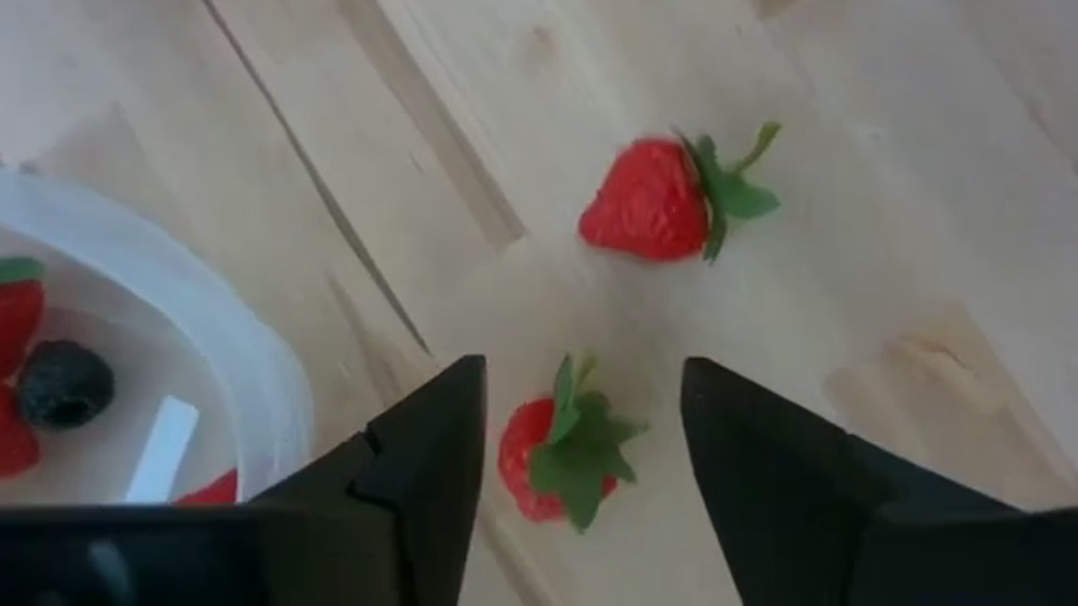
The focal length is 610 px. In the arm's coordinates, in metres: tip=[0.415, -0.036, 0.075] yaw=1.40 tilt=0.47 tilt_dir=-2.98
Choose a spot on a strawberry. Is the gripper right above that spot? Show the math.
Strawberry: pixel (564, 463)
Spot straight below the gripper: (604, 363)
Error right in the image ≈ -0.007 m
Error up in the image ≈ -0.022 m
Image right, in the arm's axes = (cos(yaw), sin(yaw)) = (cos(1.40), sin(1.40)) = (0.170, 0.985)
Image up, in the arm's axes = (-sin(yaw), cos(yaw)) = (-0.985, 0.170)
Move = error right * image right + error up * image up = -0.007 * (0.170, 0.985) + (-0.022) * (-0.985, 0.170) = (0.020, -0.011) m
Target = tip + move = (0.415, -0.036) + (0.020, -0.011) = (0.435, -0.047) m
Distance to move = sqrt(0.020^2 + (-0.011)^2) = 0.023 m
Lined up (within 0.02 m)? 0.023 >= 0.02, so no
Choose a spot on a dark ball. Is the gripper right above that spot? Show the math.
Dark ball: pixel (66, 383)
Spot straight below the gripper: (604, 363)
Error right in the image ≈ -0.147 m
Error up in the image ≈ -0.005 m
Image right, in the arm's axes = (cos(yaw), sin(yaw)) = (cos(1.40), sin(1.40)) = (0.170, 0.985)
Image up, in the arm's axes = (-sin(yaw), cos(yaw)) = (-0.985, 0.170)
Move = error right * image right + error up * image up = -0.147 * (0.170, 0.985) + (-0.005) * (-0.985, 0.170) = (-0.020, -0.146) m
Target = tip + move = (0.415, -0.036) + (-0.020, -0.146) = (0.395, -0.182) m
Distance to move = sqrt((-0.020)^2 + (-0.146)^2) = 0.147 m
Lined up (within 0.02 m)? 0.147 >= 0.02, so no
